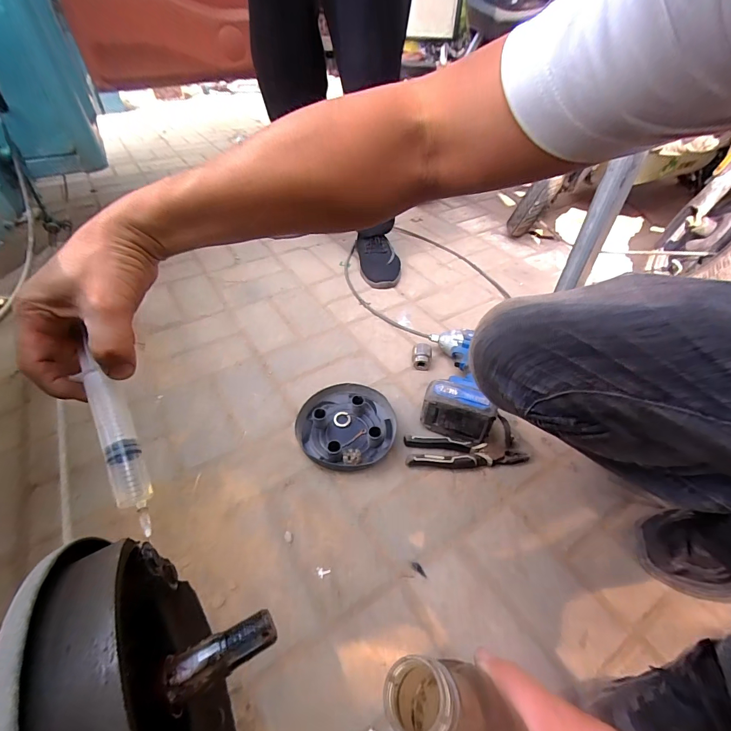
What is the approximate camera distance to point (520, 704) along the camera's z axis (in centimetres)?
23.9

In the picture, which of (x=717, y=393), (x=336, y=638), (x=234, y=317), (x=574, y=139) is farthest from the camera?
(x=234, y=317)

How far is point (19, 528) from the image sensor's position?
20.83 inches

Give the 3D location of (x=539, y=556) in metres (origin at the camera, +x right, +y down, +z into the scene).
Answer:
(0.233, 0.255, 0.506)

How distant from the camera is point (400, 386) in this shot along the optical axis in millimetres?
727

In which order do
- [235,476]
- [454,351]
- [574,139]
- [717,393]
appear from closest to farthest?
[574,139], [717,393], [235,476], [454,351]

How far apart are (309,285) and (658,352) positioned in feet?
2.681

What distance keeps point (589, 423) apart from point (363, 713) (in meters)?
0.382

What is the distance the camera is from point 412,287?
97.7cm

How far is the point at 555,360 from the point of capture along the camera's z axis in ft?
1.235

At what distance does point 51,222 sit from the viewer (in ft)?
2.119

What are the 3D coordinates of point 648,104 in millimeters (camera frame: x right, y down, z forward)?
(145, -134, 193)

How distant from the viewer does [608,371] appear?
0.356m

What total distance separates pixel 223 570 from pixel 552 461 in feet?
1.701

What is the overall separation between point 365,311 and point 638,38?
737 millimetres

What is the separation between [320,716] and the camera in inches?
15.62

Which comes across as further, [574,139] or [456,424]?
[456,424]

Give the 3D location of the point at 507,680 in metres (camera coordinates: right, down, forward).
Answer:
(0.095, 0.210, 0.252)

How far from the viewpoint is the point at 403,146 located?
0.887 feet

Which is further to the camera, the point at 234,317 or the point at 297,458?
the point at 234,317

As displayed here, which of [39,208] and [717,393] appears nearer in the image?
[717,393]

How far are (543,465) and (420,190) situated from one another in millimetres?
500

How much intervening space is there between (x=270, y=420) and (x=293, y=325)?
26.7cm
